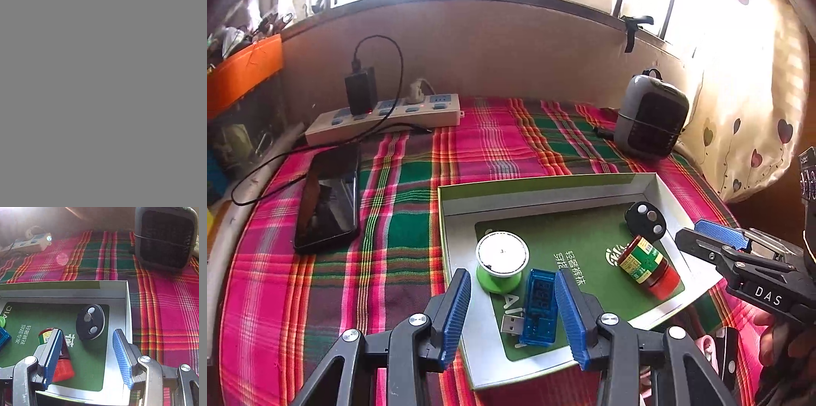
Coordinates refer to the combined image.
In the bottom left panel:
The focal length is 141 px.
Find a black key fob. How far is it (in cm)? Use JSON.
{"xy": [91, 324], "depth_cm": 16.1}
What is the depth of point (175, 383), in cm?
6.0
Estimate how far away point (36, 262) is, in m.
0.323
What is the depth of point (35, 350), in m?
0.168
